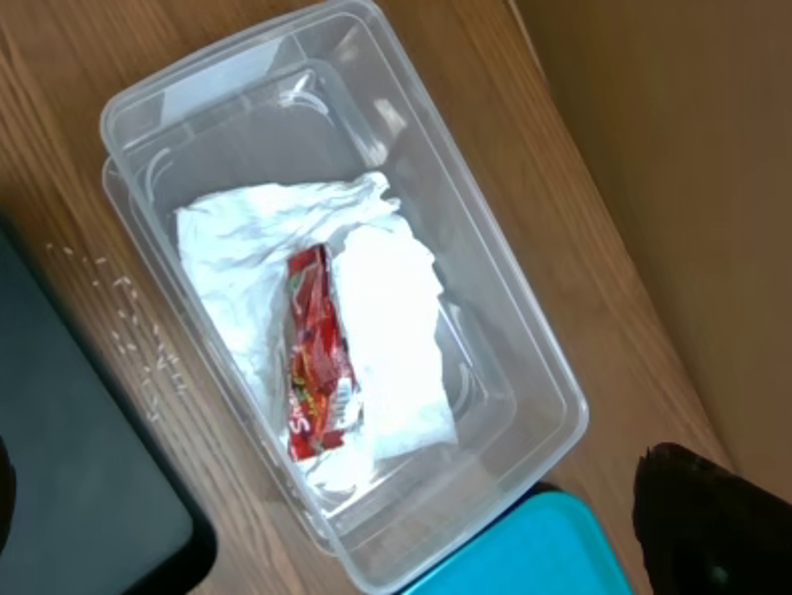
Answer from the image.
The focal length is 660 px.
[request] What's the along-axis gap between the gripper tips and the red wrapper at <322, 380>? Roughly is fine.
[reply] 26 cm
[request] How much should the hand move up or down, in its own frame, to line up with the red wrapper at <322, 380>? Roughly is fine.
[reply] 19 cm down
